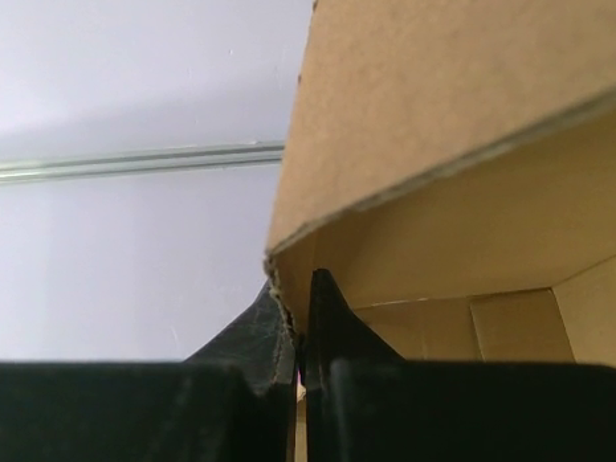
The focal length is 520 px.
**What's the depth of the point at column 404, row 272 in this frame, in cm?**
Approximately 25.4 centimetres.

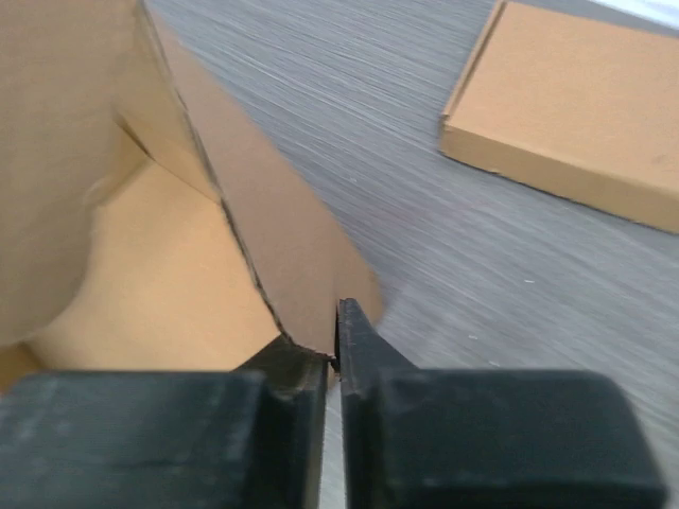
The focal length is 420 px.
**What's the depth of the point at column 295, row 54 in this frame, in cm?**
Approximately 39.3 centimetres.

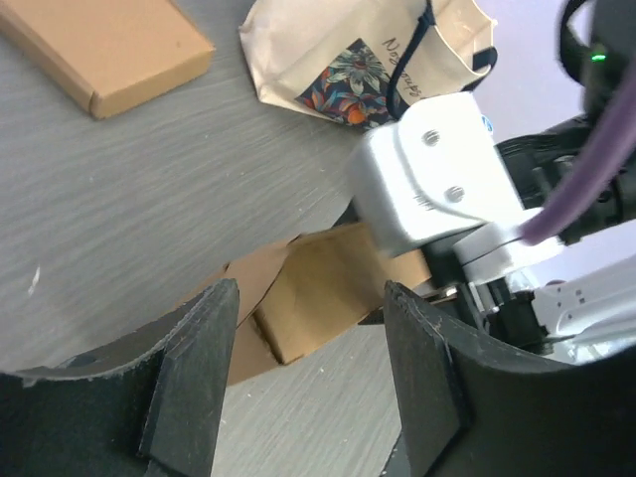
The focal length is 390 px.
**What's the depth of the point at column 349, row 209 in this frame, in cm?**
Approximately 26.1 centimetres.

